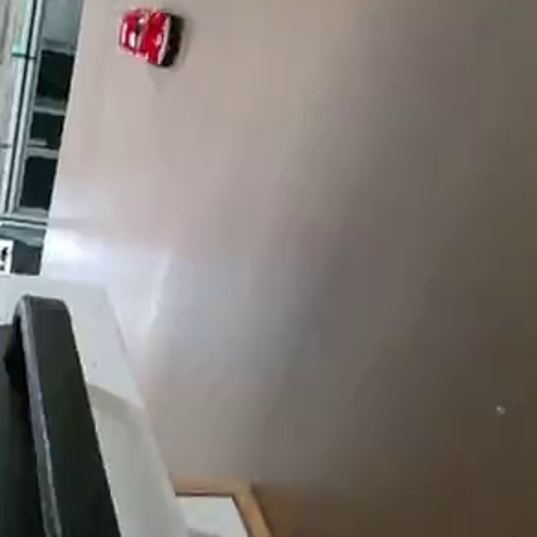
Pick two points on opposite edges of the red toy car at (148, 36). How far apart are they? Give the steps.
Physical size ~ 4.1 cm
Endpoints: (145, 57), (153, 10)
Size in the image = sqrt((153 - 145)**2 + (57 - 10)**2) = 48 px
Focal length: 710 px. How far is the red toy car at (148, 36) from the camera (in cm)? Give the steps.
Depth = focal length * physical size / size in the image = 710 * 4.1 / 48 = 60.6 cm
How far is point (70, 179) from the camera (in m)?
1.156
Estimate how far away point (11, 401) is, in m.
0.204
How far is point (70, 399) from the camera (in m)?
0.174
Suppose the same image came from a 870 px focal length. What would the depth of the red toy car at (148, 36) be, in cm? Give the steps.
Depth = focal length * physical size / size in the image = 870 * 4.1 / 48 = 74.3 cm
